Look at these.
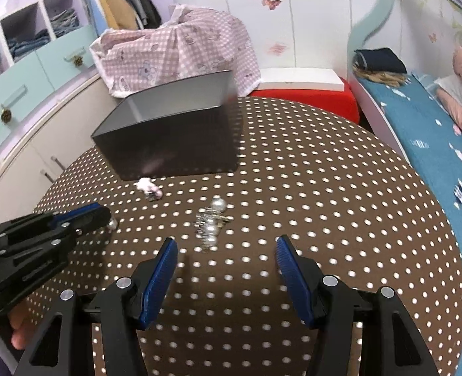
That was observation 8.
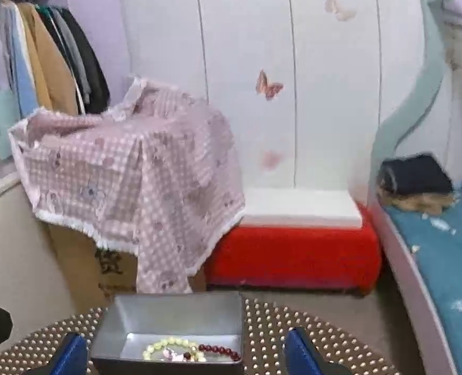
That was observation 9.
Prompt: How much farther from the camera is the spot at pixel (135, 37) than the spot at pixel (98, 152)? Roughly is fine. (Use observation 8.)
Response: 0.46 m

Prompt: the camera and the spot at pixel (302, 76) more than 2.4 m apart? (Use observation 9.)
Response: nope

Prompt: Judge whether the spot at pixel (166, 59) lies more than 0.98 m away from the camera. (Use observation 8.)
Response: nope

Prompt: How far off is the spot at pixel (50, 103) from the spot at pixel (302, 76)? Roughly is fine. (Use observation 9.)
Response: 1.05 m

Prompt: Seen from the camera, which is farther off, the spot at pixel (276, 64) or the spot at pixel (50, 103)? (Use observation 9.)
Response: the spot at pixel (276, 64)

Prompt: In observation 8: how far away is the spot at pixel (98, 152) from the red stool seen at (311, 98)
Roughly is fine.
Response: 1.11 m

